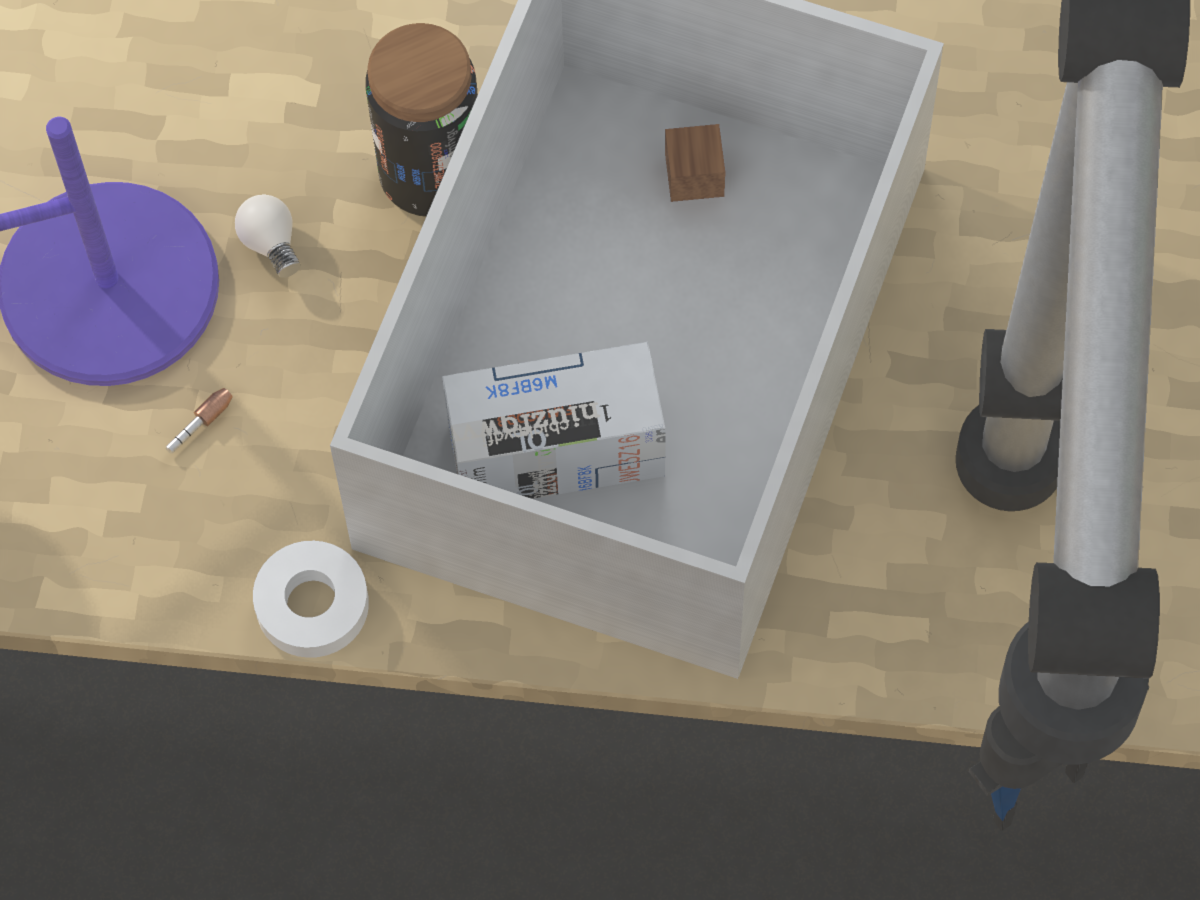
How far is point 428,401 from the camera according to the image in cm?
232.6

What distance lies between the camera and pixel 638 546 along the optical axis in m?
2.106

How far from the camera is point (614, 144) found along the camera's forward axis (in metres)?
2.397

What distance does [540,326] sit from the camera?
7.695 ft

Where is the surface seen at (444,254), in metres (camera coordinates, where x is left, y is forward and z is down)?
(0.097, 2.238, -0.122)

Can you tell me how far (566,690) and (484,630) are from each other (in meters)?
0.065

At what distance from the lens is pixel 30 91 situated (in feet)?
7.944

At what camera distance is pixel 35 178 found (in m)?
2.396

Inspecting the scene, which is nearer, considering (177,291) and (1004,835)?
(177,291)

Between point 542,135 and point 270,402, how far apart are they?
26.0 centimetres

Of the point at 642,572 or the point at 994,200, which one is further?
the point at 994,200

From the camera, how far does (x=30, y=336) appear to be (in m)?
2.335

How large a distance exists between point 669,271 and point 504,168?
0.128 meters

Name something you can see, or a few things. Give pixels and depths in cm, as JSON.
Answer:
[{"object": "plug", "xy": [202, 417], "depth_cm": 231.3}, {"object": "box", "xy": [559, 422], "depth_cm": 223.3}]

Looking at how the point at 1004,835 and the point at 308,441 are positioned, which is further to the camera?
the point at 1004,835

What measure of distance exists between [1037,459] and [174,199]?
59.3cm

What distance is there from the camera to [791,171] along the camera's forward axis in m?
2.387

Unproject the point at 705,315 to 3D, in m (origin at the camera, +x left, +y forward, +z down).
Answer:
(-0.069, 2.347, -0.088)
